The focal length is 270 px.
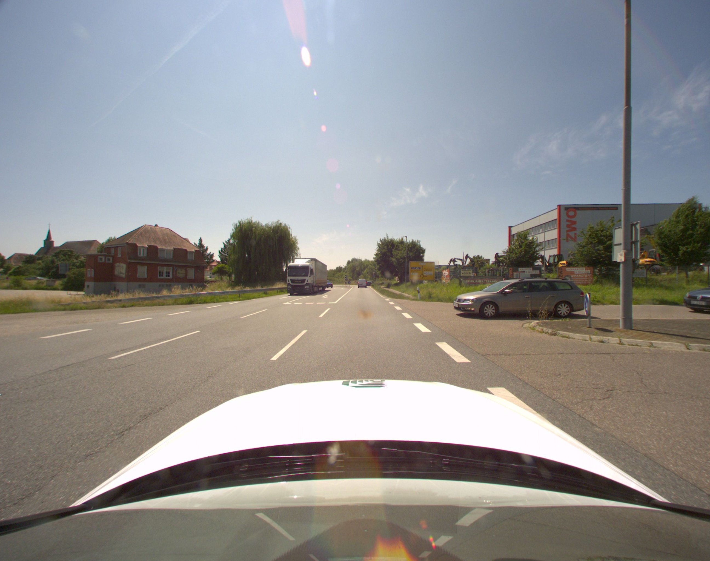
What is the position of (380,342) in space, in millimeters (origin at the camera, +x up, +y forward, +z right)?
(-1501, 6352, 496)

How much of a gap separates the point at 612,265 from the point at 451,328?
1060 inches

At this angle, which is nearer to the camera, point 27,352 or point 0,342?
point 27,352

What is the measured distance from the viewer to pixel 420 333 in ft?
24.1

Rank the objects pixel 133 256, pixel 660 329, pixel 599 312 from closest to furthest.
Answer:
pixel 660 329 < pixel 599 312 < pixel 133 256

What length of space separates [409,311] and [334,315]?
3570mm

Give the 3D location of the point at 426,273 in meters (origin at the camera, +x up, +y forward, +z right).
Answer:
(0.65, 34.12, 8.50)

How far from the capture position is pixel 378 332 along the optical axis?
24.8ft

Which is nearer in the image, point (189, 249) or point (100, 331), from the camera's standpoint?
point (100, 331)

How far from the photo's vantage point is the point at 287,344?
20.6 feet

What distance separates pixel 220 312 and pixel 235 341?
22.7 feet

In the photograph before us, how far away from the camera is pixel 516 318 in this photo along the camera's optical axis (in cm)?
966

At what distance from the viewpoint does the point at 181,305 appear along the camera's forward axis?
17484 millimetres

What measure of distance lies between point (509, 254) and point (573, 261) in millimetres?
7695

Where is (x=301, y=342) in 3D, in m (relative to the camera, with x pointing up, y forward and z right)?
(-1.55, 6.52, -1.45)

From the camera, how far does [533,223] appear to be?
181ft

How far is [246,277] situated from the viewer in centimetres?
5376

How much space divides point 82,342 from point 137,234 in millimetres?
52977

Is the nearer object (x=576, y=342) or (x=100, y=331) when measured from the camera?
(x=576, y=342)

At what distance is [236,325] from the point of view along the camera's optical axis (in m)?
9.28

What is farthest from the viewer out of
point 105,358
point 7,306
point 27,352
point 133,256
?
point 133,256

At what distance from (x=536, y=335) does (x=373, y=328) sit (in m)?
4.36

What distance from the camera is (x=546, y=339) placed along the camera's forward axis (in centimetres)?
649
